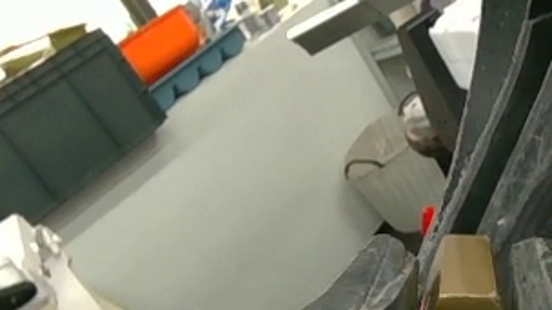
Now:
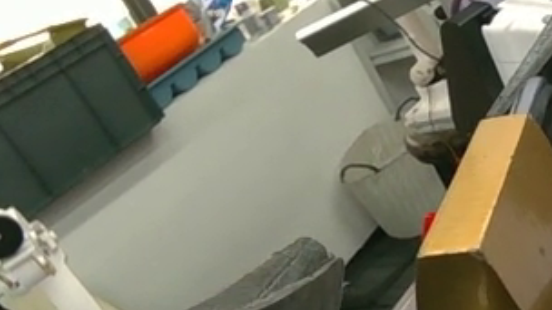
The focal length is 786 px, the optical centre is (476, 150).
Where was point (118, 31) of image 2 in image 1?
[119, 35]
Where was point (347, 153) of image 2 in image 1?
[351, 149]
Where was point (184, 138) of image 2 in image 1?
[187, 139]
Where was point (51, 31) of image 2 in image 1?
[52, 37]
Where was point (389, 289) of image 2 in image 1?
hidden
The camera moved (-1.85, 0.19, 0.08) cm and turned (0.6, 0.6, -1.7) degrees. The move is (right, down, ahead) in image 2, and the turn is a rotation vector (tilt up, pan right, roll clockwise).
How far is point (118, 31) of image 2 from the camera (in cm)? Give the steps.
In image 1: (119, 35)
Lens distortion: small
Without the rotation = (119, 35) rotated by (-0.6, -0.6, 1.7) degrees = (113, 32)
Shift in x = 113 - 118 = -5 px, too small to triangulate
Depth by eye ≈ 271.4 cm
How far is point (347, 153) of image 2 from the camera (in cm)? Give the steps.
In image 1: (351, 149)
Lens distortion: small
Without the rotation = (351, 149) rotated by (-0.6, -0.6, 1.7) degrees = (343, 153)
Shift in x = 343 - 347 = -4 px, too small to triangulate
Depth by eye ≈ 308.9 cm
